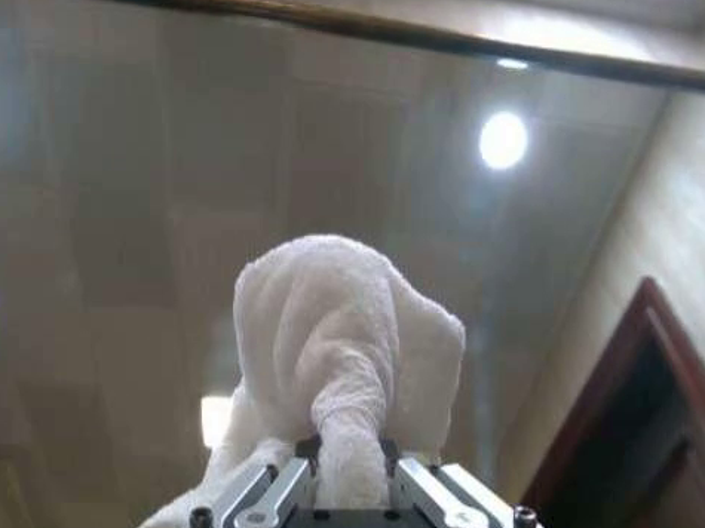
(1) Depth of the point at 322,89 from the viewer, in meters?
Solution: 1.063 m
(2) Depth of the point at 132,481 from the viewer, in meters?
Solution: 1.660 m
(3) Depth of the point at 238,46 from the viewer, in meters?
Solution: 1.010 m
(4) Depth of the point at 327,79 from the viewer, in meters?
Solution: 1.055 m
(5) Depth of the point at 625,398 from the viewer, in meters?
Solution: 1.193 m
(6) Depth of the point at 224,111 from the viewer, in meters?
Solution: 1.070 m
